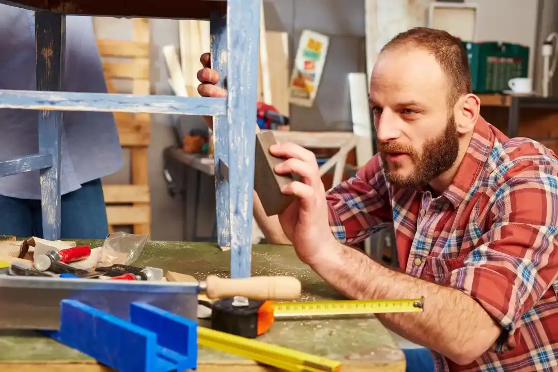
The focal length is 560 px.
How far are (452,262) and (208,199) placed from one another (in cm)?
271

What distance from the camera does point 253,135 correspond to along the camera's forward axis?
0.83 m

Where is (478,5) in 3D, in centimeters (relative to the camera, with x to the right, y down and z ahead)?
(144, -130, 405)

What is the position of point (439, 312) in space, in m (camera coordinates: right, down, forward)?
(0.27, 0.21, 0.94)

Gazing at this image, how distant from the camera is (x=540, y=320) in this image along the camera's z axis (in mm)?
1110

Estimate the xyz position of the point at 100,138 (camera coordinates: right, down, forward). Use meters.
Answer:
(-0.50, -0.13, 1.57)

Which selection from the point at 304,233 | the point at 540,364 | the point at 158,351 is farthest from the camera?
the point at 540,364

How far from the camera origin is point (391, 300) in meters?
0.87

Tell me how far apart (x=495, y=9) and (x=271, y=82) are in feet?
5.82

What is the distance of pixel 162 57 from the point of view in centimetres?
364

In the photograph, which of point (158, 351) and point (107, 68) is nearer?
point (158, 351)

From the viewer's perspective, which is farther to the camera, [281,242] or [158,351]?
[281,242]

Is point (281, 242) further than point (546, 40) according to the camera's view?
No

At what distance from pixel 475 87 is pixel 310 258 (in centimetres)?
300

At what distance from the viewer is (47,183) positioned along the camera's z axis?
129 cm

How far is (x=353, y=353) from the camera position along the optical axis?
2.36ft

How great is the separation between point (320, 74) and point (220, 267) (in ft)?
9.70

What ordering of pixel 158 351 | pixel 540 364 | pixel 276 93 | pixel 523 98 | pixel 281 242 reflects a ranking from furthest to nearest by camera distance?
pixel 276 93 > pixel 523 98 > pixel 281 242 > pixel 540 364 > pixel 158 351

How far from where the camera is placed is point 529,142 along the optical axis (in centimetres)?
121

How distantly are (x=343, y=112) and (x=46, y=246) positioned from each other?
3.15m

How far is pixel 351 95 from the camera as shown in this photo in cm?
390

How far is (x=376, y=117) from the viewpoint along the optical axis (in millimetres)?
1373

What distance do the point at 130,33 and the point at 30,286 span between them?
3.04m
